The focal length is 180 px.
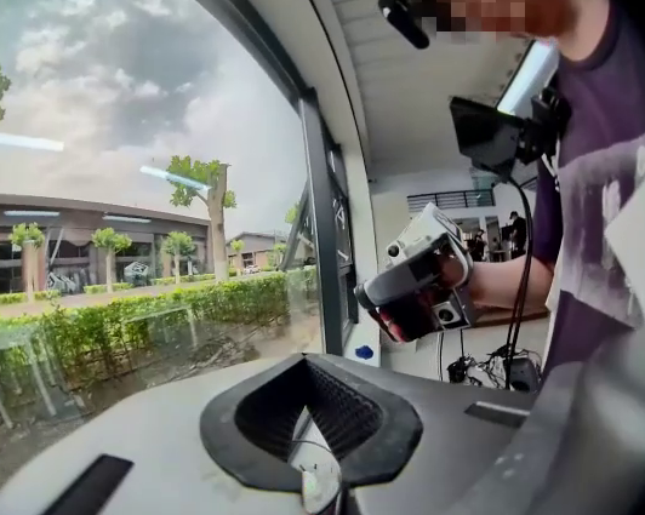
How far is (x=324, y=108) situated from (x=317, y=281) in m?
1.581

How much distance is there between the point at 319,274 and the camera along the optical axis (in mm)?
1169

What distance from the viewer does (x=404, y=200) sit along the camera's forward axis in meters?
1.907

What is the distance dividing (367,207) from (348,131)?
34.86 inches

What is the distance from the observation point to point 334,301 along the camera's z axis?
1159 millimetres

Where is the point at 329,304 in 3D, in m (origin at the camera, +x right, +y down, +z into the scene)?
(0.046, 0.305, 1.162)

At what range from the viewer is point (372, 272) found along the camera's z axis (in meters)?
1.970

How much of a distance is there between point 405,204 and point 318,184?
1.197 m

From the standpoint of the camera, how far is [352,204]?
202.7cm

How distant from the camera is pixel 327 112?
151.8 centimetres

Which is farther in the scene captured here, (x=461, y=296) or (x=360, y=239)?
(x=360, y=239)

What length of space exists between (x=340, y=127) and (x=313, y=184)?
112.6cm

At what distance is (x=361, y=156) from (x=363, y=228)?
85.1 cm

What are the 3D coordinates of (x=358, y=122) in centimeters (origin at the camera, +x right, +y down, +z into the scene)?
(43.3, -151.5, 182.7)

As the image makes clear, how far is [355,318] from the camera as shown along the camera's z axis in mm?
1967

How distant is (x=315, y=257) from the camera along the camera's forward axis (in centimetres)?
117.9

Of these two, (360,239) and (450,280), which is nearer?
(450,280)

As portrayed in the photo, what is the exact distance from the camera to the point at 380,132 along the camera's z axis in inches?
87.77

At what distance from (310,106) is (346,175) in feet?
3.144

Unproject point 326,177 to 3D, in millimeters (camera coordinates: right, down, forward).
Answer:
(34, -522, 1152)
